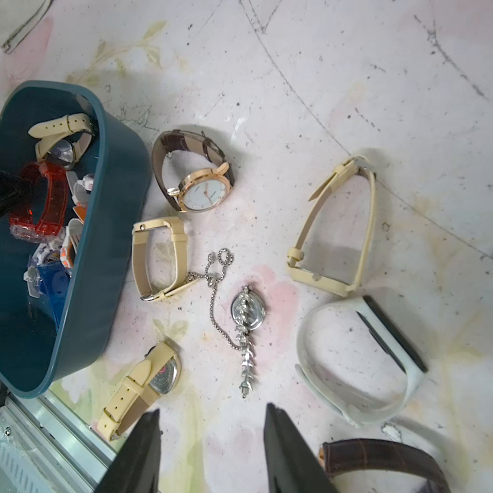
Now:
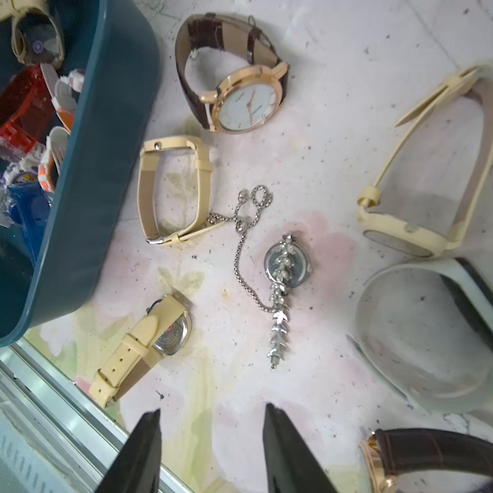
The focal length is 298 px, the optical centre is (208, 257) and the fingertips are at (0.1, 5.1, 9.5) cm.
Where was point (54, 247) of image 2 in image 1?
[73, 309]
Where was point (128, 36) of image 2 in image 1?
[123, 148]
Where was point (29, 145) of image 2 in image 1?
[56, 230]
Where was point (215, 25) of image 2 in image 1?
[179, 137]
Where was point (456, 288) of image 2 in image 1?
[365, 320]
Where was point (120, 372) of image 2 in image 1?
[121, 409]
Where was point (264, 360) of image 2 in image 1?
[238, 391]
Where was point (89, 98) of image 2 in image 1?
[97, 193]
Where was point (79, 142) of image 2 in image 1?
[91, 225]
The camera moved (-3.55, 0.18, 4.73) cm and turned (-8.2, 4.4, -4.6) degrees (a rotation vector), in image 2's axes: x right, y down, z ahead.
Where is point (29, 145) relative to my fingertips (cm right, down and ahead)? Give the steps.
Same point in image 1: (56, 230)
Lens distortion: small, but non-square pixels can throw off triangulation
Estimated depth ~ 23.5 cm
Right of the camera ~ -14.1 cm
Down from the camera ~ -8.3 cm
Offset = (right, down, depth) - fingertips = (-14.1, -8.3, 23.5) - (0.1, 5.1, 9.5) = (-14.2, -13.4, 14.0) cm
Between the fingers? no
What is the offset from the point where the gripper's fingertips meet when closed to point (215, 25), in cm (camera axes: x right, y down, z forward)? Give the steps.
Same point in image 1: (179, 137)
Lens distortion: small
Without the rotation = (179, 137) rotated by (8.2, -4.4, 4.6) degrees = (165, 79)
Parallax in y = 79 - 25 = 54 px
Pixels from centre = 79 - 257 = -178 px
Depth = (focal length * move down - pixels from centre * move ahead) / parallax = (298 * 0.18 - (-178) * 4.73) / 54 = (53.64 - (-841.94)) / 54 = 895.58 / 54 = 16.6 cm
Right of the camera ~ 0.4 cm
Down from the camera ~ -12.1 cm
Offset = (right, down, depth) - fingertips = (0.4, -12.1, 16.6) - (0.1, 5.1, 9.5) = (0.3, -17.2, 7.1) cm
Between the fingers? no
